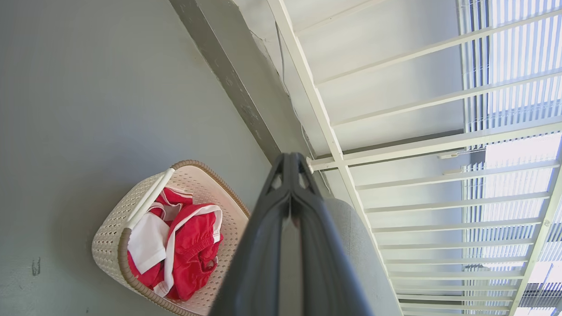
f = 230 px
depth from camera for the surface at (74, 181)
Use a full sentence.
The surface at (74, 181) is at a depth of 37.0 centimeters.

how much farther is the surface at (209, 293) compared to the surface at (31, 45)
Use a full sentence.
With the surface at (31, 45) set to zero depth, the surface at (209, 293) sits at 14.6 centimeters.

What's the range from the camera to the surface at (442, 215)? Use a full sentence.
Measured from the camera, the surface at (442, 215) is 120.8 centimeters away.

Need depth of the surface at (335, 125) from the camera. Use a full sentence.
In this image, the depth of the surface at (335, 125) is roughly 93.9 centimeters.

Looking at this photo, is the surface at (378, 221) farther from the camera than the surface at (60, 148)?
Yes

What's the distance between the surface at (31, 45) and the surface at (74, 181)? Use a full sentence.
A straight line from the surface at (31, 45) to the surface at (74, 181) would be 23.2 centimeters long.

